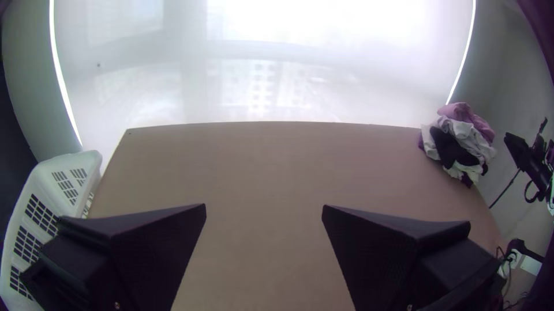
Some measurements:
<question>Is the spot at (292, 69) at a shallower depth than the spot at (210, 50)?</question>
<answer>No</answer>
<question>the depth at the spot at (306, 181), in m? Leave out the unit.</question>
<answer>0.400</answer>
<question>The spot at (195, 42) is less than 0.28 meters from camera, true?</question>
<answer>No</answer>
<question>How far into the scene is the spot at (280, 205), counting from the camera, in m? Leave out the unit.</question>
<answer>0.350</answer>
